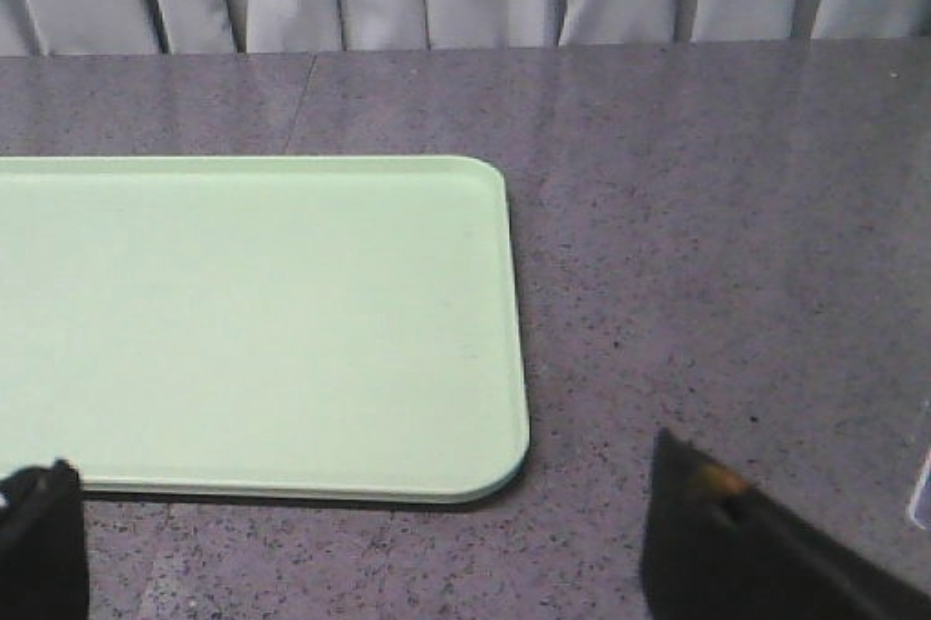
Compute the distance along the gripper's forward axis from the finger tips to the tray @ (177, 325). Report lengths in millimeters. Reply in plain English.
304 mm in the pointing direction.

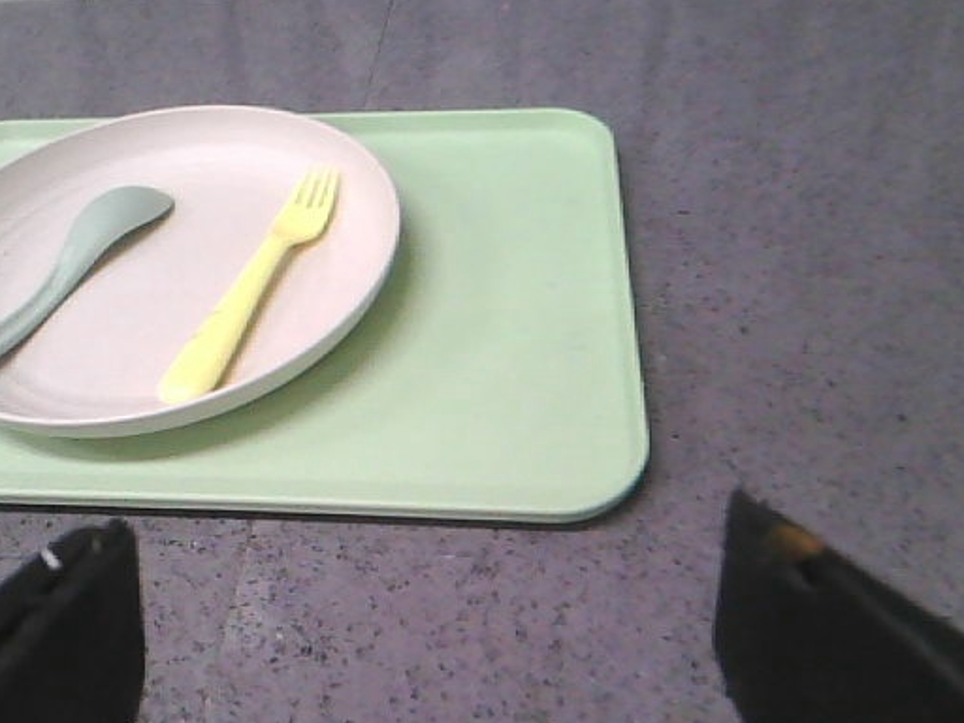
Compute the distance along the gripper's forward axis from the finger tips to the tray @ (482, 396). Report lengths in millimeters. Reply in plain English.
236 mm in the pointing direction.

